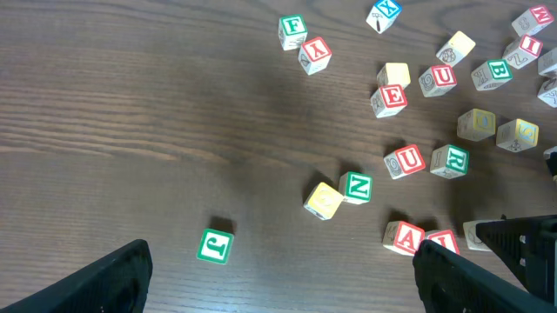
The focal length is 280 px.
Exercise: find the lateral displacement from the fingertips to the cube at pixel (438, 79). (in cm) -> My estimate is 20.4 cm right.
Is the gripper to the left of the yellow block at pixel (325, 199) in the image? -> Yes.
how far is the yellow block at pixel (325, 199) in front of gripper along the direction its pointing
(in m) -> That'd be 0.185 m.
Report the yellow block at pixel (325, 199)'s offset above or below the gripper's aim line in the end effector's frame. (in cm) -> The gripper should go 10.4 cm down.
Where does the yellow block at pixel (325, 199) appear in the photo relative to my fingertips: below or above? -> In the photo, the yellow block at pixel (325, 199) is above the fingertips.
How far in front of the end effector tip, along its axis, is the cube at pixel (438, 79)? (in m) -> Roughly 0.301 m ahead of the tips.
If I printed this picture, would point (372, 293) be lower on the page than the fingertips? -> Yes.
